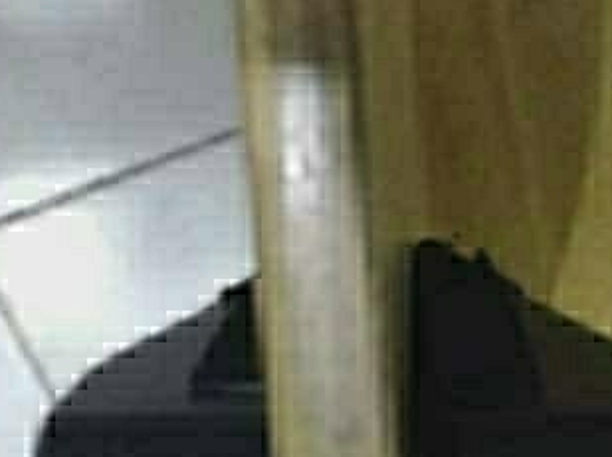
Q1. How far is it from pixel x=0, y=382 over to pixel x=153, y=165?
1. 39.1 centimeters
2. 20.0 centimeters
A1. 2.

Q2. Pixel x=72, y=34 from pixel x=92, y=272, distance?
1. 37.5 centimeters
2. 17.3 centimeters
A2. 2.

Q3. I need to know if pixel x=167, y=48 is closer than 39 centimeters to the camera.
1. No
2. Yes
A3. 1.

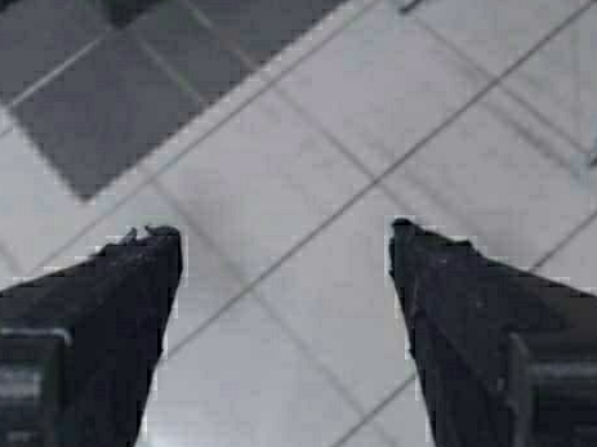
Q4. How far is it from pixel x=40, y=177 over to pixel x=191, y=53?
1. 68.3 centimeters
2. 34.9 centimeters
A4. 2.

Q5. Pixel x=74, y=214 from pixel x=295, y=432, distance?
1. 88.8 centimeters
2. 53.2 centimeters
A5. 2.

Q6. I need to know if pixel x=74, y=214 is closer than 90 centimeters to the camera.
1. Yes
2. No
A6. 2.

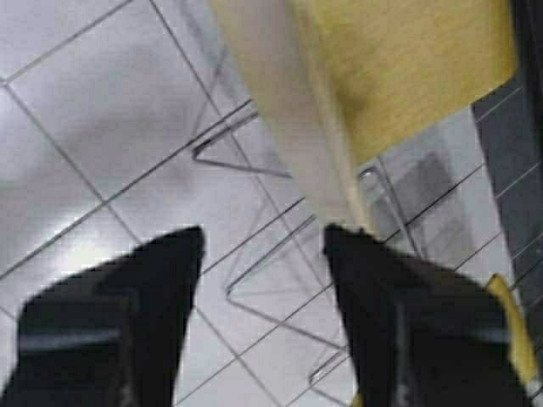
Q7. How far is it from pixel x=431, y=53 over to pixel x=505, y=264?
1. 232.4 centimeters
2. 108.8 centimeters
A7. 2.

Q8. Pixel x=212, y=163 from pixel x=223, y=220, distance?
1. 8.4 centimeters
2. 14.0 centimeters
3. 23.2 centimeters
A8. 2.

Q9. I need to know if pixel x=227, y=249 is closer than 200 centimeters to the camera.
1. No
2. Yes
A9. 2.

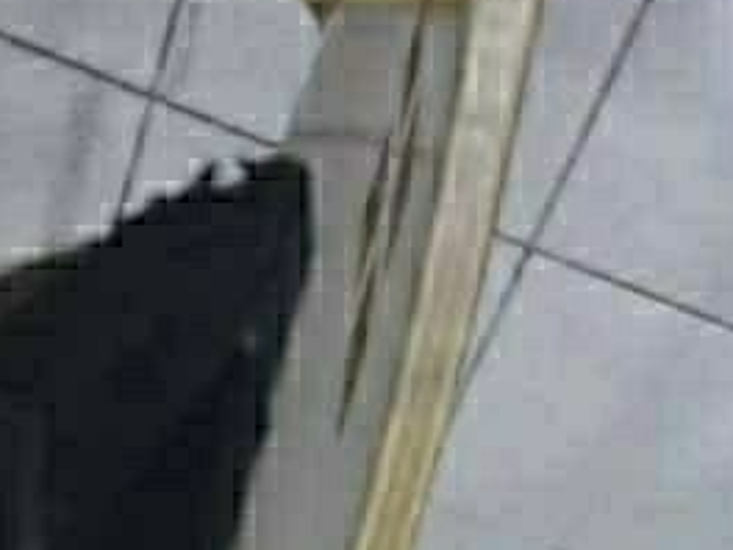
Q10. How far is it from pixel x=531, y=448 over to pixel x=612, y=287?
1. 17.9 centimeters
2. 31.9 centimeters
A10. 1.

Q11. Pixel x=709, y=548 from pixel x=495, y=337, distance?
1. 16.5 centimeters
2. 24.2 centimeters
3. 11.3 centimeters
A11. 2.

Q12. I need to know if pixel x=551, y=279 is closer than 91 centimeters to the camera.
1. Yes
2. No
A12. 2.

